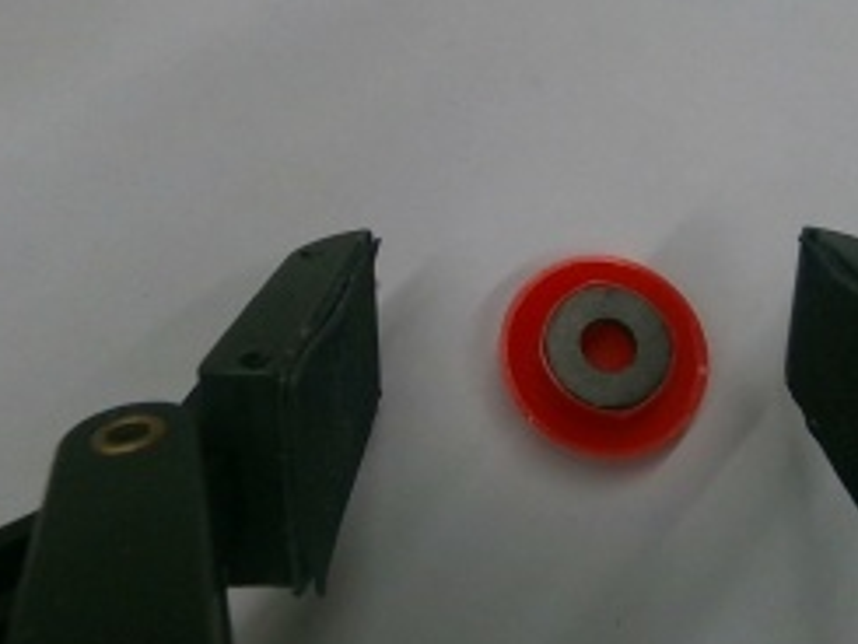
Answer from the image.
Reading the photo right to left like a line of Arabic text, do you come to the red wheel before or after the photo's centre? Before.
To reach the red disc from the image centre, should the gripper move towards or away from the image's right edge? Towards.
